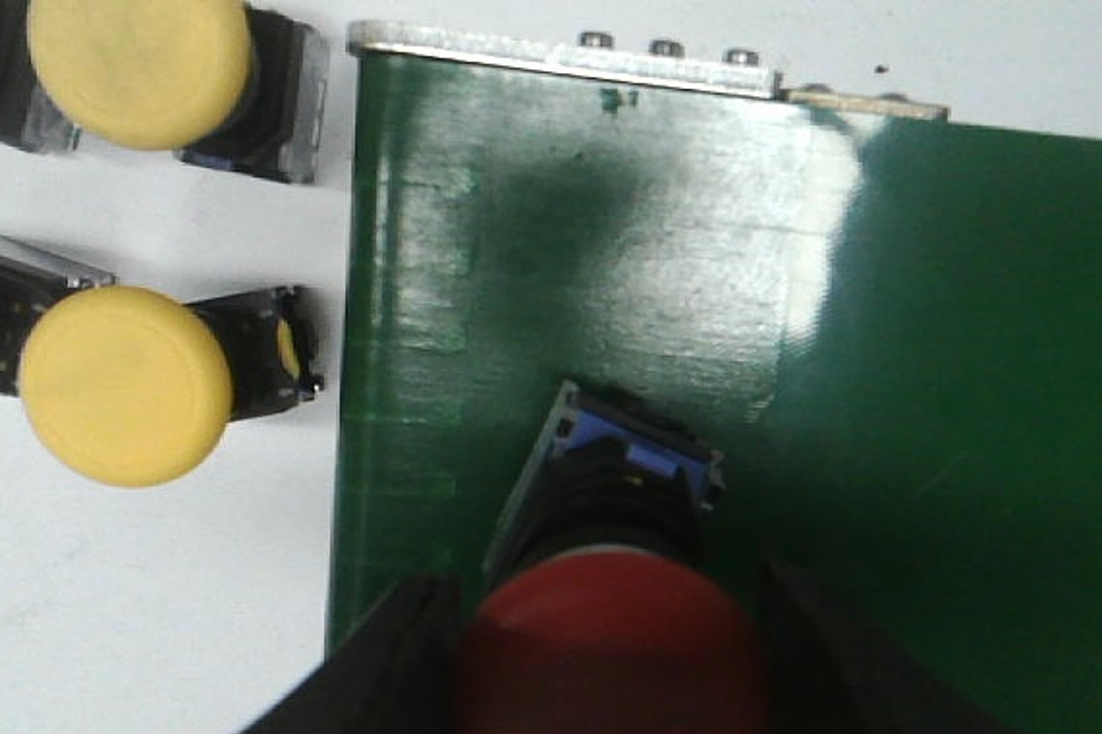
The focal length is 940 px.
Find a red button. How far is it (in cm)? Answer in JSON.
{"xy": [612, 696], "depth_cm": 11.1}
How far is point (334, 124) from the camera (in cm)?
24.0
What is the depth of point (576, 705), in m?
0.111
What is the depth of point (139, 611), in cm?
26.1
